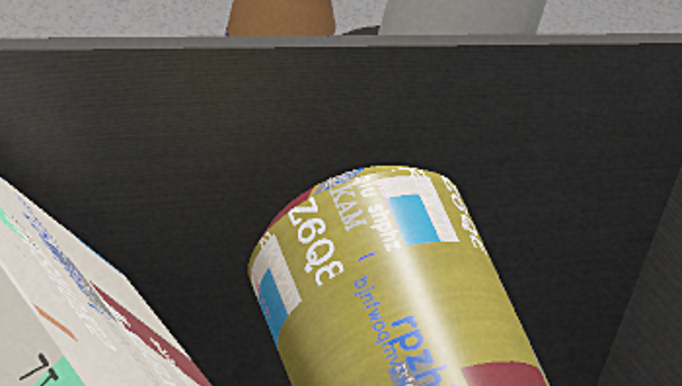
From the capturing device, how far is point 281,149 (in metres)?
0.56

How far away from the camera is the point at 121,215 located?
543mm

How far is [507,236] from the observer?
621 millimetres

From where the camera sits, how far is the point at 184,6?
229.8 centimetres

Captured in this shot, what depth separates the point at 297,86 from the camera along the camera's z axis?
0.55 meters

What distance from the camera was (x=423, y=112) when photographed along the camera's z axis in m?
0.57

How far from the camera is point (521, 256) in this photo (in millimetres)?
629
